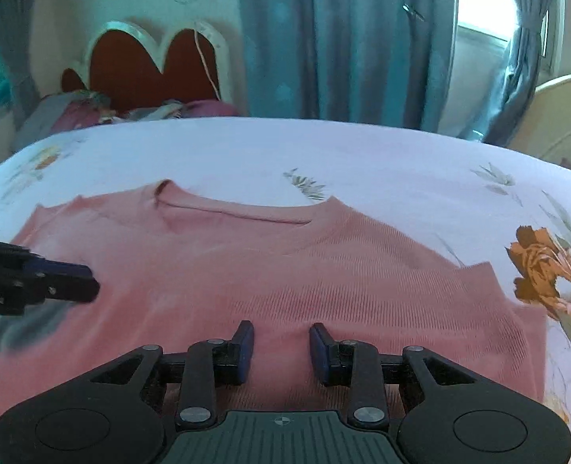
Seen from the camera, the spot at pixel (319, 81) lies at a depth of 110 cm.
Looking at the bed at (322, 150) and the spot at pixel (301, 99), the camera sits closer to the bed at (322, 150).
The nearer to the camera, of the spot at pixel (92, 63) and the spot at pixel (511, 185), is the spot at pixel (511, 185).
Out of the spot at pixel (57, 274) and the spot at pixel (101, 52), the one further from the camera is the spot at pixel (101, 52).
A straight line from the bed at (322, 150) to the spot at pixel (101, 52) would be 178 cm long.
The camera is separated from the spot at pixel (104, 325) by 16 cm.
